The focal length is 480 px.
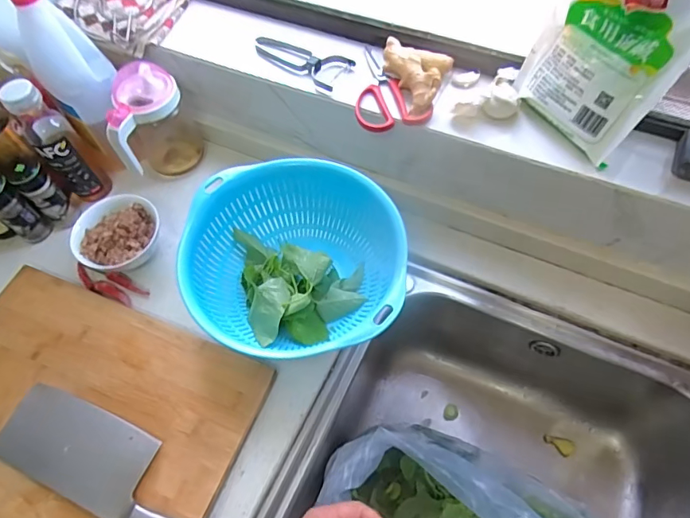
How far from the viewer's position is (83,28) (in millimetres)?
653

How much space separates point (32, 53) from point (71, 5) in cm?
10.4

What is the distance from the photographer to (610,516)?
643 millimetres

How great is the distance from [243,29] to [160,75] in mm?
131

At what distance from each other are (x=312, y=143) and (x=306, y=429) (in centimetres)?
37.6

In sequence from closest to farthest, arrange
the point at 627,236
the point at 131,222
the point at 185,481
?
the point at 185,481 → the point at 627,236 → the point at 131,222

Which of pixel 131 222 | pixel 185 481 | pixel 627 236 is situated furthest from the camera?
pixel 131 222

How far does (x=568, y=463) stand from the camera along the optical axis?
68.2cm

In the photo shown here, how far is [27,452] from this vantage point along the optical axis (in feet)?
1.688

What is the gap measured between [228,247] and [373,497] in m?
0.358

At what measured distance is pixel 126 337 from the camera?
0.566m

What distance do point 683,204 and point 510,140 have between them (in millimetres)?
183

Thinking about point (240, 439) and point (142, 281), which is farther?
point (142, 281)

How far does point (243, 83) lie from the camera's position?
2.116 feet

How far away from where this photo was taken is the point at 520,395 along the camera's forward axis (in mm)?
723

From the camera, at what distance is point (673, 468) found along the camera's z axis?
0.588m

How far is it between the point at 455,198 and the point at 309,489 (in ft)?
1.287

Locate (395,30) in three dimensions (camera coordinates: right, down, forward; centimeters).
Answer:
(6.4, -29.1, 60.4)

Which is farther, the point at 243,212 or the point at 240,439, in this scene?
the point at 243,212

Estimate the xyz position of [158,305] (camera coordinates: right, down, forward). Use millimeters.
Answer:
(-241, 60, 615)

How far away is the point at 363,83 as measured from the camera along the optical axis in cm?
58.3

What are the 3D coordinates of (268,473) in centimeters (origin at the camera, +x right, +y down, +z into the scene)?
(-8.2, 22.9, 51.0)

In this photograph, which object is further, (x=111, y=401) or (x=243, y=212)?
(x=243, y=212)
